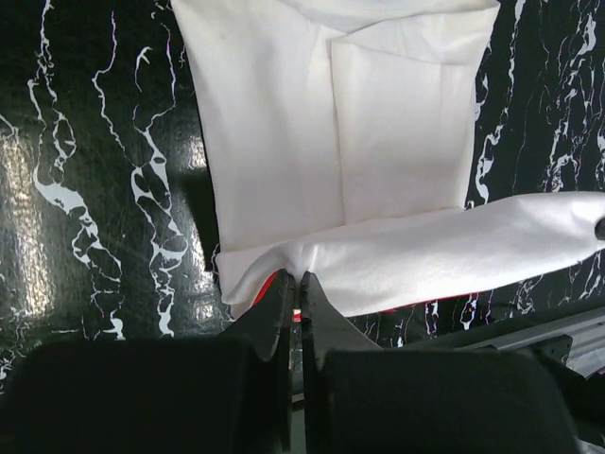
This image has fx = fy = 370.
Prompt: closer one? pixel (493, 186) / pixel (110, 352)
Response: Pixel (110, 352)

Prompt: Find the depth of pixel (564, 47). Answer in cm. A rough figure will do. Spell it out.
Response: Forty centimetres

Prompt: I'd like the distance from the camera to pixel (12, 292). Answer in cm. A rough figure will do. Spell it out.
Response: Twenty-three centimetres

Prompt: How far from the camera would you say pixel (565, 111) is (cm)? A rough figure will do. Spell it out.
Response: Forty-three centimetres

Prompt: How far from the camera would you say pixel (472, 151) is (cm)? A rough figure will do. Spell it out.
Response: Thirty-eight centimetres

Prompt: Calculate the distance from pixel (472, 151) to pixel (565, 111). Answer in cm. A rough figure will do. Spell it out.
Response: Sixteen centimetres

